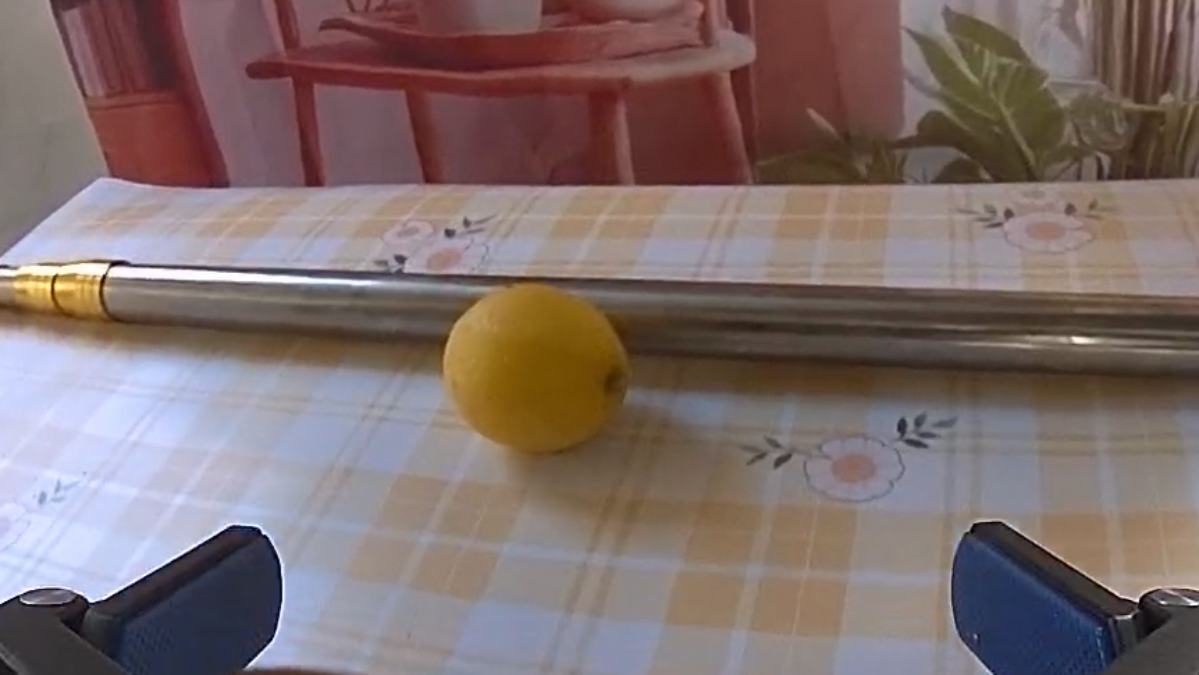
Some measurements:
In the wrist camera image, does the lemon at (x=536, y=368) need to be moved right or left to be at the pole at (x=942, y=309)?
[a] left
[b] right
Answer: b
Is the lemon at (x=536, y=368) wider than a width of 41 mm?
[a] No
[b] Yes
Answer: b
